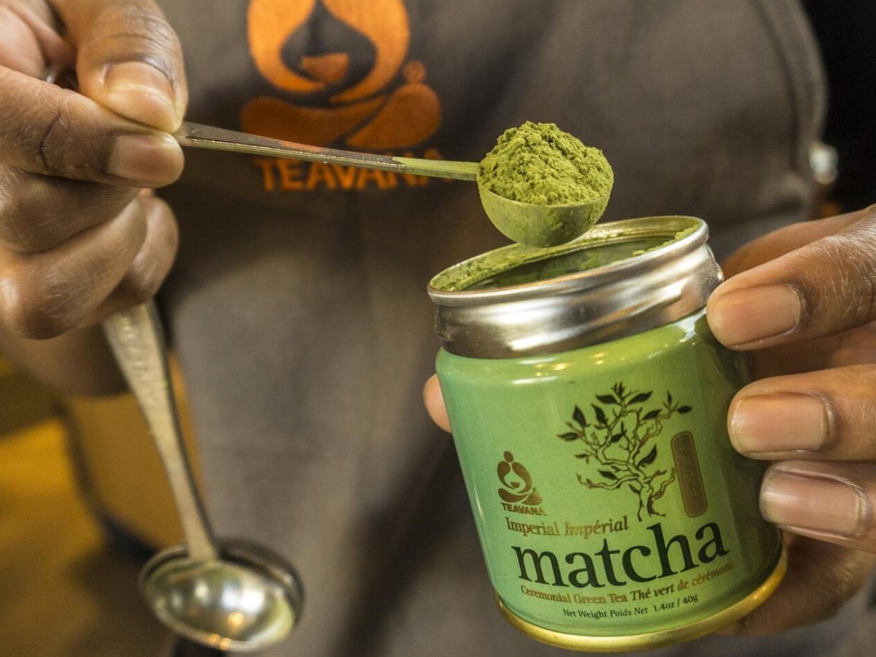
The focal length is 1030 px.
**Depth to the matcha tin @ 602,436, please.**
Roughly 186 millimeters

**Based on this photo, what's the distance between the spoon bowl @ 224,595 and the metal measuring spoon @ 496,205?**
Roughly 139 millimeters

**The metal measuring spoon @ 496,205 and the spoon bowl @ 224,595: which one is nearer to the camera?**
The metal measuring spoon

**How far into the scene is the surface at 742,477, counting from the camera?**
Roughly 198 millimeters

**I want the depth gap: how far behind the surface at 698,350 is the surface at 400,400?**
Roughly 76 millimeters

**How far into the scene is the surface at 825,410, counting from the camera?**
Roughly 189 millimeters

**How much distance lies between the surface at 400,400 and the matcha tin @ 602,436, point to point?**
Roughly 91 millimeters

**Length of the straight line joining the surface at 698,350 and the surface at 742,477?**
Roughly 28 millimeters

